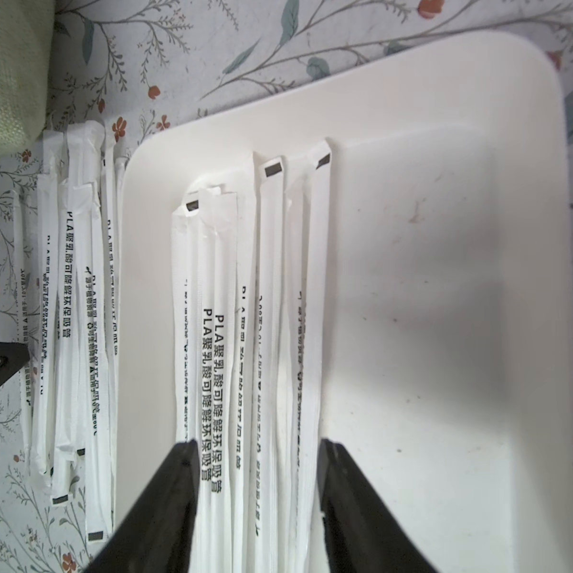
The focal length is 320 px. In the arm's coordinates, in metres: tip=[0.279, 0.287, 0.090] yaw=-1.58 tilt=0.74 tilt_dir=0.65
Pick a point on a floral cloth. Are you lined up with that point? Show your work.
Floral cloth: at (153, 64)
Going straight down, the gripper lands at: (329, 405)
Gap right in the image ≈ -0.125 m
Gap up in the image ≈ 0.209 m
Image right, in the arm's axes = (cos(yaw), sin(yaw)) = (cos(-1.58), sin(-1.58)) = (-0.009, -1.000)
Image up, in the arm's axes = (-sin(yaw), cos(yaw)) = (1.000, -0.009)
Move = gap right · image right + gap up · image up = -0.125 · (-0.009, -1.000) + 0.209 · (1.000, -0.009) = (0.210, 0.123) m
Target = tip + move = (0.279, 0.287) + (0.210, 0.123) = (0.489, 0.410) m
Distance to move = √(0.210² + 0.123²) = 0.243 m
Lined up (within 0.02 m)? 0.243 ≥ 0.02, so no
